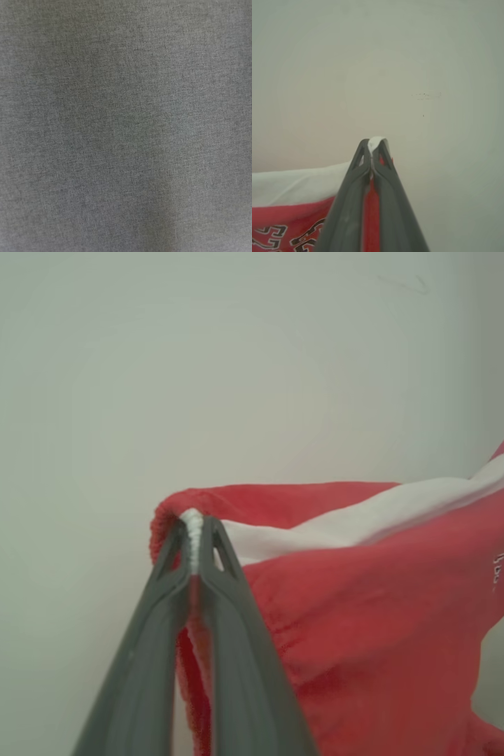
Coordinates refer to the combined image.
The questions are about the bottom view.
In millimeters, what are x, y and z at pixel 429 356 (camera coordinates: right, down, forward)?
(204, -171, 433)

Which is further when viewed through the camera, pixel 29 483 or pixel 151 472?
pixel 151 472

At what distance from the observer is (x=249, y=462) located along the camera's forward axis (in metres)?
0.275

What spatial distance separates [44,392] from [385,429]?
0.340 m

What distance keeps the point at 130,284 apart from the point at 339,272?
0.696 ft

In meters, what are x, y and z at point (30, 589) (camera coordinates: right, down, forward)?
(-0.126, 0.049, 0.173)

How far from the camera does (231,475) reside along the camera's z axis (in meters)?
0.263

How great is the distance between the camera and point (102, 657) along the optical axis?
7.92 inches

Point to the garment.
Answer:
[371,602]

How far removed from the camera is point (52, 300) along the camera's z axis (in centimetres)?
17.8

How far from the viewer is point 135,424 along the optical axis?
0.695ft

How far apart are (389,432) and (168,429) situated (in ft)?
0.885

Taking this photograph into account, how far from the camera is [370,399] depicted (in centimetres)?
37.5

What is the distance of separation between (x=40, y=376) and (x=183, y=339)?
3.97 inches

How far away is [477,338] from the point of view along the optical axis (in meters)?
0.490

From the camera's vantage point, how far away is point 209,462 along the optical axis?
9.81 inches

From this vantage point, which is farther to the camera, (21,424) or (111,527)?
(111,527)
